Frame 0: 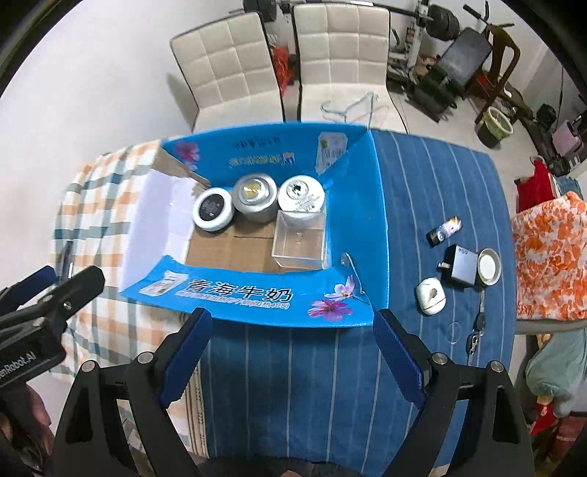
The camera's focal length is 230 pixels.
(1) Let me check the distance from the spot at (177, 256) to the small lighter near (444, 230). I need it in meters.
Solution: 0.459m
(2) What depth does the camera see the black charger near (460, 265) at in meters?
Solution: 0.285m
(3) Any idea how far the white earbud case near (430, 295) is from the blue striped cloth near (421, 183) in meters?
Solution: 0.201m
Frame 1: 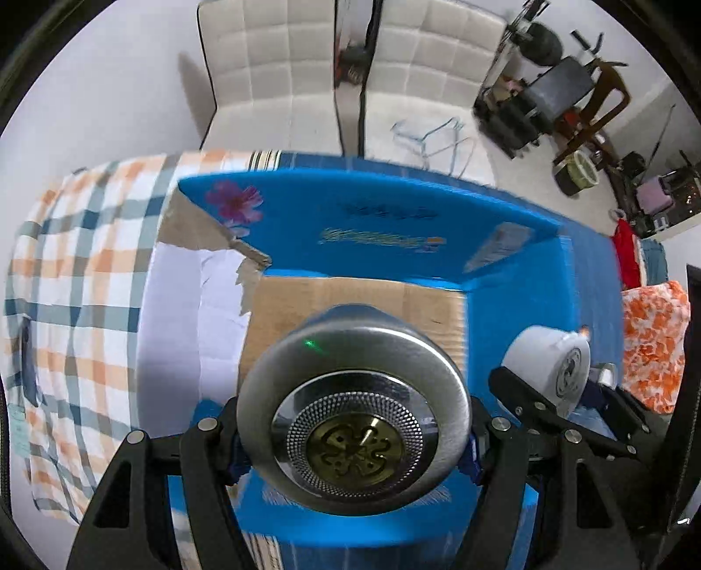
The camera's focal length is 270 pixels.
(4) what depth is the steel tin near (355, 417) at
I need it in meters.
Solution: 0.070m
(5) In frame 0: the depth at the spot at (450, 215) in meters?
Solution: 0.331m
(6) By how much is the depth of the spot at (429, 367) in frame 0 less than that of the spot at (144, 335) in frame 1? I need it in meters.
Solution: 0.081m
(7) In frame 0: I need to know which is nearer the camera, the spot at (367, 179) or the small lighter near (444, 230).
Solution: The spot at (367, 179)
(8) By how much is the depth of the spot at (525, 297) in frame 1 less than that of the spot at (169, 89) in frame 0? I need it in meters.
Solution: 0.586m
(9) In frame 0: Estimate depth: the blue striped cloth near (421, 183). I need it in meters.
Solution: 0.350m
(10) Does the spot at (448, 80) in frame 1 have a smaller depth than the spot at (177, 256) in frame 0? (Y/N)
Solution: N
